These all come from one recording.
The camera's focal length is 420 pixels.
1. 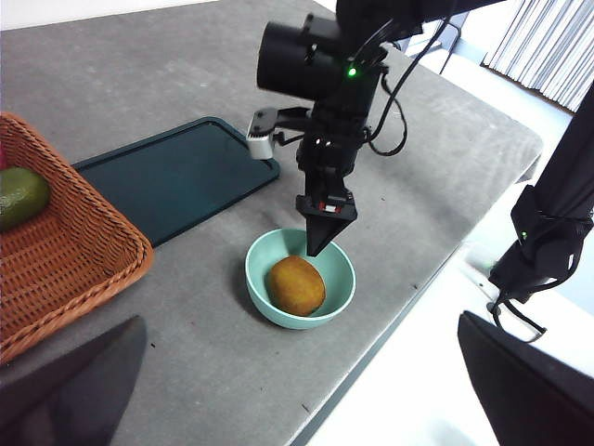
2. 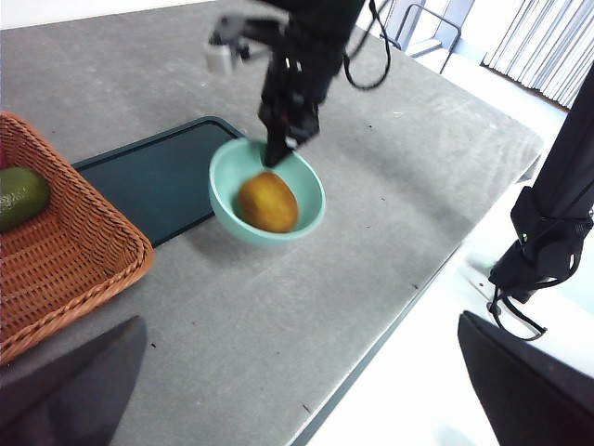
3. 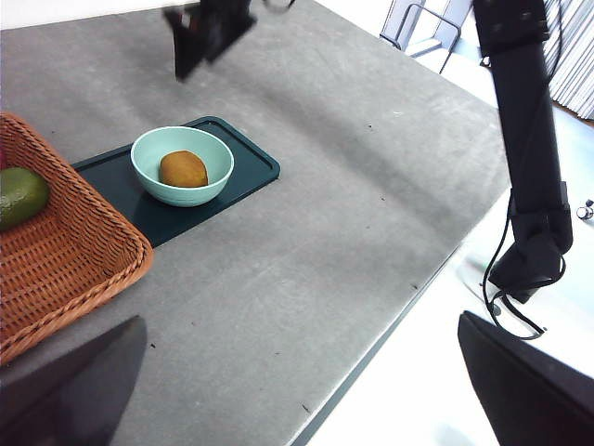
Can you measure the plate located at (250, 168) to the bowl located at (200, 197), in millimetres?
135
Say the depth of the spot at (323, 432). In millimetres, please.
396
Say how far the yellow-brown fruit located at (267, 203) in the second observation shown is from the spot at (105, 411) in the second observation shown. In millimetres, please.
381
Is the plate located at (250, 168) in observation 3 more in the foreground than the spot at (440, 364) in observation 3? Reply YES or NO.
NO
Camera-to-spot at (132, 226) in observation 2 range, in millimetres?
420
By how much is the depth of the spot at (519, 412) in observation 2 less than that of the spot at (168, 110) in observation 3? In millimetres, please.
578
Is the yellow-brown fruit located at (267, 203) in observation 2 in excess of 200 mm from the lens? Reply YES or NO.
YES
